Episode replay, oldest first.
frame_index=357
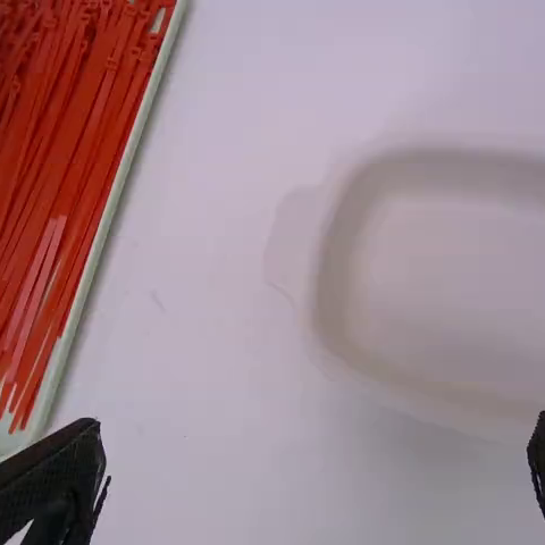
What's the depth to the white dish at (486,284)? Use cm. about 25.3 cm
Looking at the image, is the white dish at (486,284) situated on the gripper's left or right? right
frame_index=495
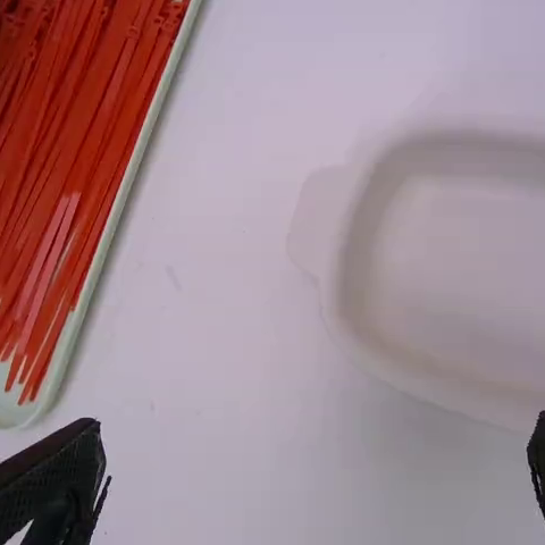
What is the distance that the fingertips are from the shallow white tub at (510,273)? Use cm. about 18.8 cm
